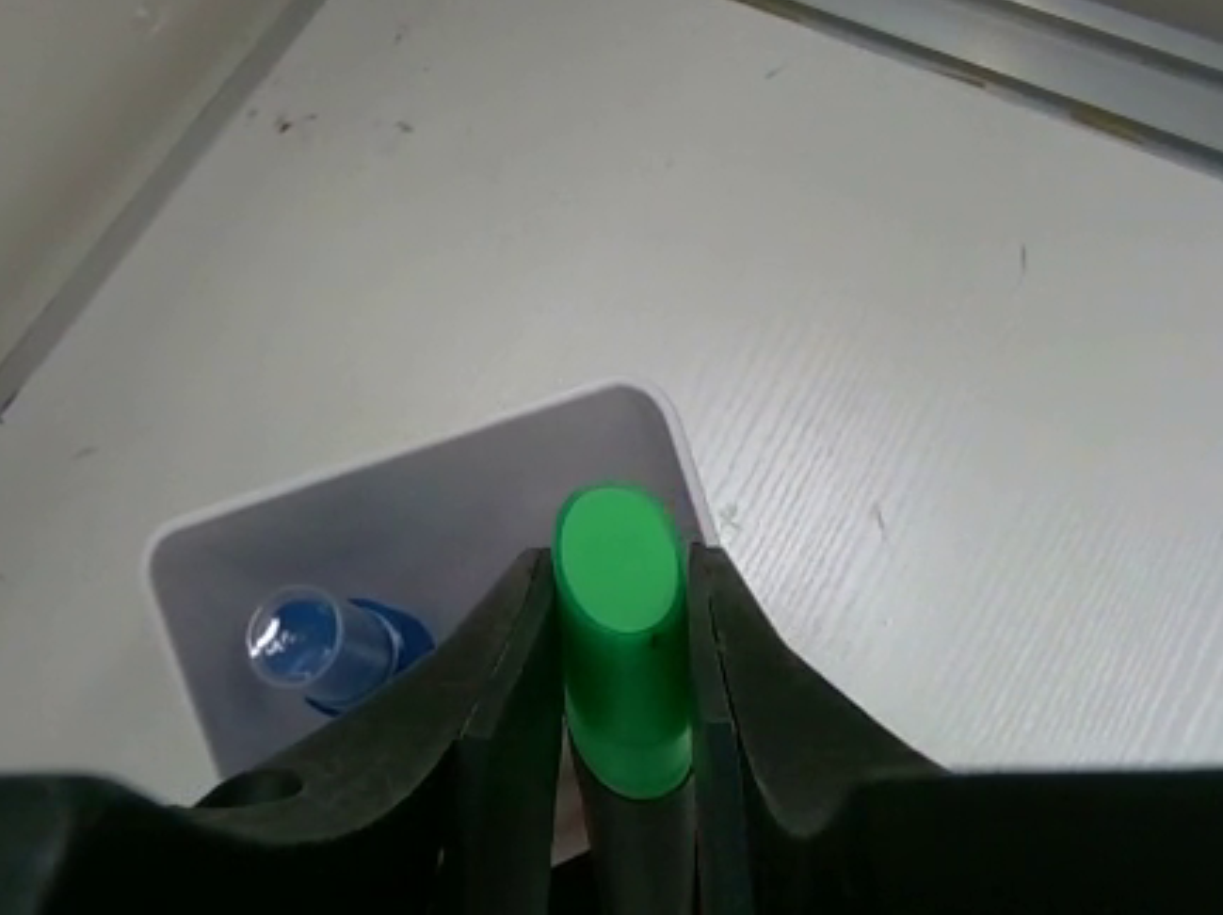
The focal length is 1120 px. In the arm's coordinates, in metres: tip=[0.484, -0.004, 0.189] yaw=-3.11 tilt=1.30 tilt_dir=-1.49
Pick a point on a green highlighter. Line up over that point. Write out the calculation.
Green highlighter: at (617, 549)
Going straight down, the gripper lands at: (629, 575)
Offset right in the image ≈ 0.003 m
Offset up in the image ≈ -0.003 m
Image right, in the arm's axes = (cos(yaw), sin(yaw)) = (cos(-3.11), sin(-3.11)) = (-1.000, -0.032)
Image up, in the arm's axes = (-sin(yaw), cos(yaw)) = (0.032, -1.000)
Move = offset right × image right + offset up × image up = 0.003 × (-1.000, -0.032) + (-0.003) × (0.032, -1.000) = (-0.003, 0.003) m
Goal = tip + move = (0.484, -0.004) + (-0.003, 0.003) = (0.481, -0.001) m
Length of the move = √((-0.003)² + 0.003²) = 0.004 m
Lined up before moving (within 0.02 m)? 0.004 < 0.02, so yes
